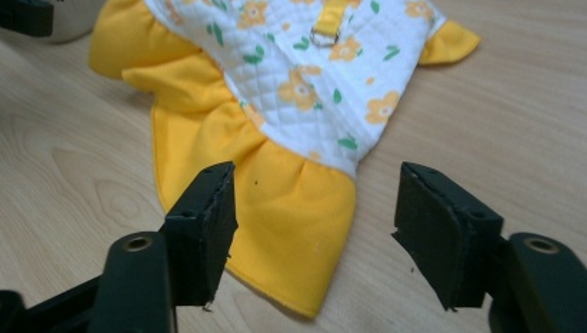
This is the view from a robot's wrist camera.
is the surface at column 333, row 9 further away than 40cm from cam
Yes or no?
no
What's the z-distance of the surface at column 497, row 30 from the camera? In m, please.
0.272
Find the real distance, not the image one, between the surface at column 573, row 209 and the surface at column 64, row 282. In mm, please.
277
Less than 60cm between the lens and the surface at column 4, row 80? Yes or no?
yes
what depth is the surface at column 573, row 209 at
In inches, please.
6.6
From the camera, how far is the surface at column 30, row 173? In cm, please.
21.4
